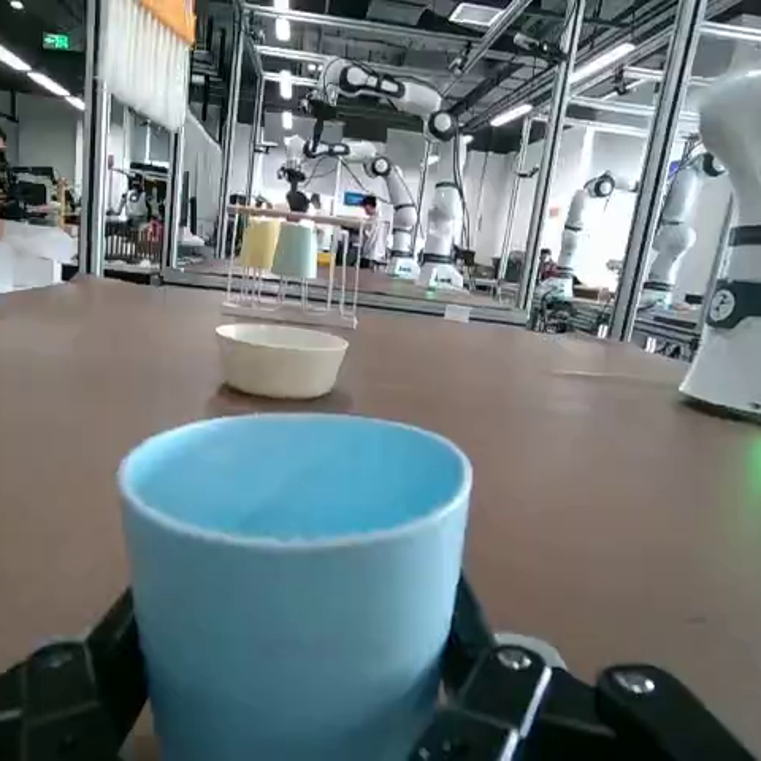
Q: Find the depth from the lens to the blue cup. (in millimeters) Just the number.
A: 98
